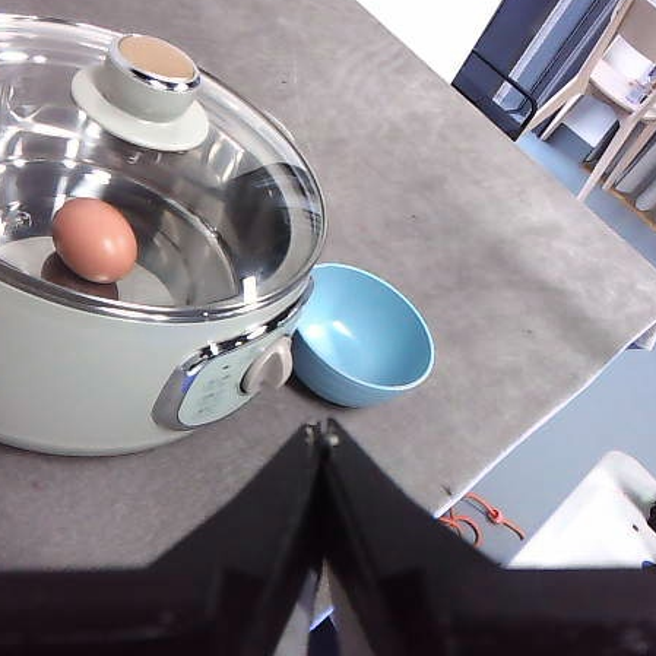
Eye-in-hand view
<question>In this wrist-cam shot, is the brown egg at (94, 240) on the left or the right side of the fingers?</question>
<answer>left</answer>
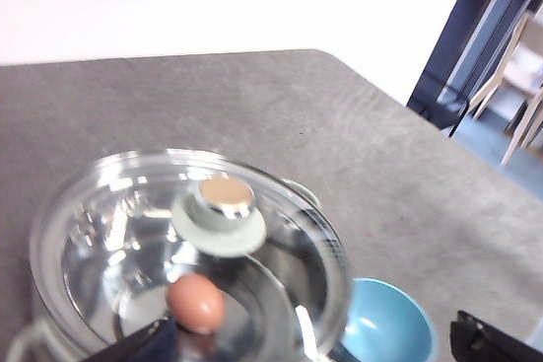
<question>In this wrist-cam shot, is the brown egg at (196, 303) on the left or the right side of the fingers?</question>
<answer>left</answer>
